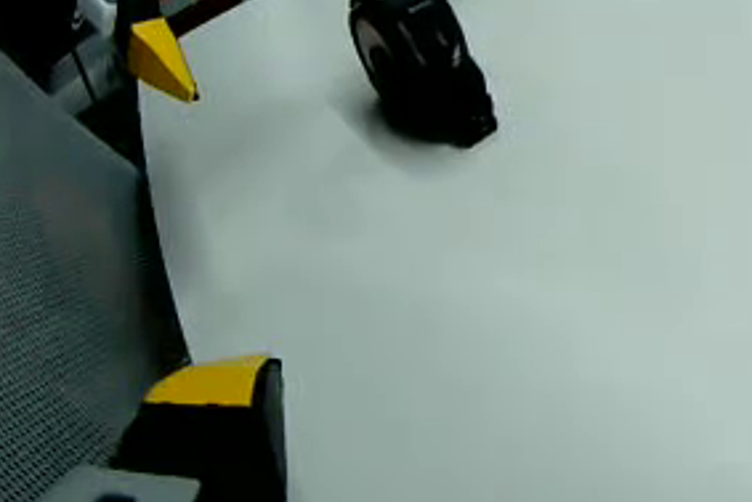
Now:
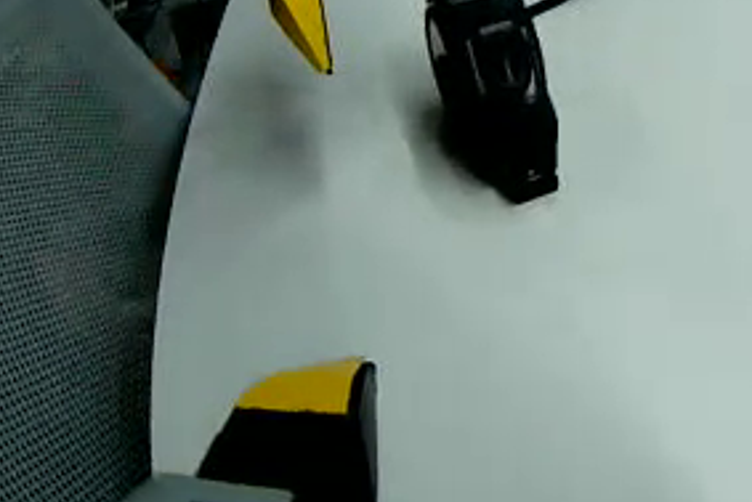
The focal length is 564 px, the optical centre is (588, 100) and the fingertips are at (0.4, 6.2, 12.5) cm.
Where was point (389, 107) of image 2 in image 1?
[327, 113]
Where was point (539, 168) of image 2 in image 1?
[480, 113]
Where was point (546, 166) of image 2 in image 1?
[484, 111]
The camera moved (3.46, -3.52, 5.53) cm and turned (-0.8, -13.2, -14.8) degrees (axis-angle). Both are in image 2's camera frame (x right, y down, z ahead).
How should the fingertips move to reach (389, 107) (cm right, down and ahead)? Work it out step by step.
Same point in image 1: (327, 113)
Lens distortion: too large to triangulate
Estimated depth ≈ 32.8 cm
Right of the camera ≈ -12.2 cm
Down from the camera ≈ 0.4 cm
From the fingertips = (right, down, depth) − fingertips = (-12.2, 0.4, 32.8) − (0.4, 6.2, 12.5) = (-12.6, -5.8, 20.3) cm
Would closing now pinch that exact spot? no
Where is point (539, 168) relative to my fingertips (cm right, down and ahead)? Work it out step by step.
Same point in image 1: (480, 113)
Lens distortion: small
With the camera's turn undone = (480, 113) rotated by (0.8, 13.2, 14.8) degrees = (611, 94)
Parallax in y = 94 − 168 = -74 px
Pixels from centre = 94 − 100 = -6 px
Depth = (focal length × move down − pixels from centre × move ahead) ÷ parallax = (564 × (-3.52) − (-6) × 5.53) ÷ (-74) = (-1985.28 − (-33.18)) ÷ (-74) = -1952.1 ÷ (-74) = 26.4 cm
Right of the camera = (x − centre x) × depth ÷ focal length = (539 − 588) × 26.4 ÷ 564 = -2.3 cm
Down from the camera = (y − centre y) × depth ÷ focal length = (168 − 100) × 26.4 ÷ 564 = 3.2 cm
From the fingertips = (right, down, depth) − fingertips = (-2.3, 3.2, 26.4) − (0.4, 6.2, 12.5) = (-2.7, -3.0, 13.9) cm
Would closing now pinch that exact spot? no
